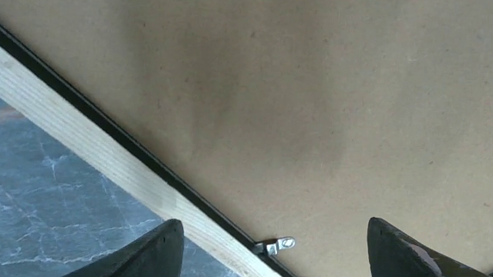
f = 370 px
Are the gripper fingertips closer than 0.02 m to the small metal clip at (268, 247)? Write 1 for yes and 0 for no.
0
